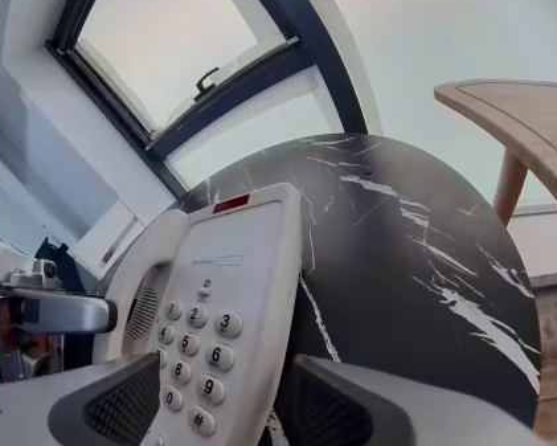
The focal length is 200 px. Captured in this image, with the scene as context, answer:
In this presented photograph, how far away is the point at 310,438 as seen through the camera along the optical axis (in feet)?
0.185

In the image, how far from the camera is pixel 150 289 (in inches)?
5.97

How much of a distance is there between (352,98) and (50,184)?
1.722 metres

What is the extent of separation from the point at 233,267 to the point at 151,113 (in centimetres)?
111.6

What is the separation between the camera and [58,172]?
2.369ft

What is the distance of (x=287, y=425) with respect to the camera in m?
0.082

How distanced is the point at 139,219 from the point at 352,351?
3.093 feet

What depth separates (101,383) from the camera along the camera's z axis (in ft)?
0.103

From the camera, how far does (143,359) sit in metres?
0.058

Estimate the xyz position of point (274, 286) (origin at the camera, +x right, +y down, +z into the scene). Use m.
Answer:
(-0.001, 0.033, 0.103)

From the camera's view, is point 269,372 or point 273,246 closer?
point 269,372

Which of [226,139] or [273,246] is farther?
[226,139]

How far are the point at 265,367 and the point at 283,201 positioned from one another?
9.9 centimetres

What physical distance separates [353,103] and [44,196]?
182.2 cm

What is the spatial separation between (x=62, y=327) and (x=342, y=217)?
0.805ft

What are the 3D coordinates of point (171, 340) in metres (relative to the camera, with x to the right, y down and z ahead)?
(-0.070, 0.079, 0.106)

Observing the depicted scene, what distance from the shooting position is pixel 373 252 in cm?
16.0

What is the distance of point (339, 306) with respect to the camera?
0.445 feet

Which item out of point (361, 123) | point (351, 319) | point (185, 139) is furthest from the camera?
point (185, 139)

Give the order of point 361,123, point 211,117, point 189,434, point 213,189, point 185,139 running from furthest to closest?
point 185,139 > point 211,117 > point 361,123 > point 213,189 > point 189,434

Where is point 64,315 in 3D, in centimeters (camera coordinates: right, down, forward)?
(-12.7, 5.2, 6.8)

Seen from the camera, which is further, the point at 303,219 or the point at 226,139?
the point at 226,139

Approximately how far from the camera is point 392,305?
122 millimetres
